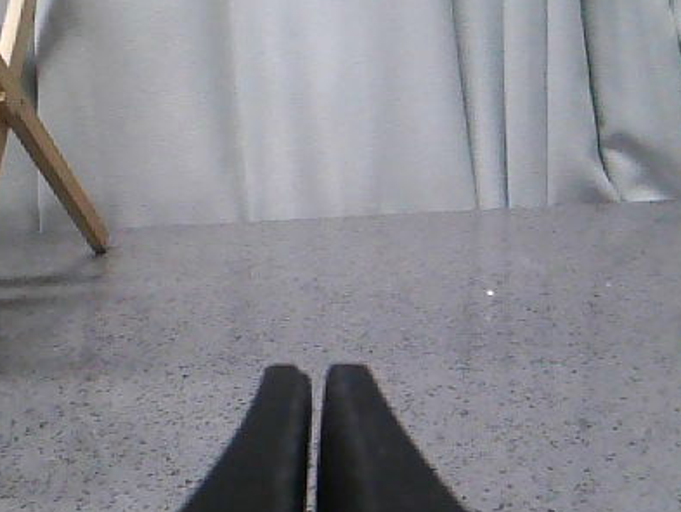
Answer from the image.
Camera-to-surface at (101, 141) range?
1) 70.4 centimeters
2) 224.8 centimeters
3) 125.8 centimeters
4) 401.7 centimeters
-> 1) 70.4 centimeters
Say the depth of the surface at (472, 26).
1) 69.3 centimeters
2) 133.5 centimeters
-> 1) 69.3 centimeters
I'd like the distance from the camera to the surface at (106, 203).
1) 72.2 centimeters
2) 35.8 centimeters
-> 1) 72.2 centimeters
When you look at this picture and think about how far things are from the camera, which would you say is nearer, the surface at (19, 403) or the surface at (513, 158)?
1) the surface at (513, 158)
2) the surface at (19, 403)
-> 2) the surface at (19, 403)
